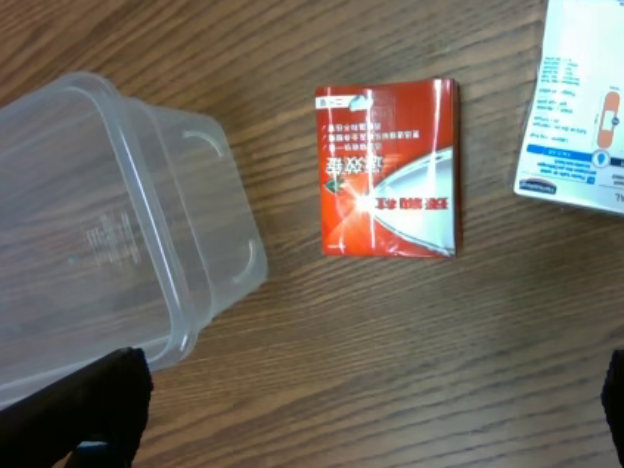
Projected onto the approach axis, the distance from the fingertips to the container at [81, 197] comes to 229 mm.
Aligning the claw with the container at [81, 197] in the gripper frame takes 203 mm left and 64 mm down.
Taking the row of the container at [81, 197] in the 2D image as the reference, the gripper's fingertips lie below it.
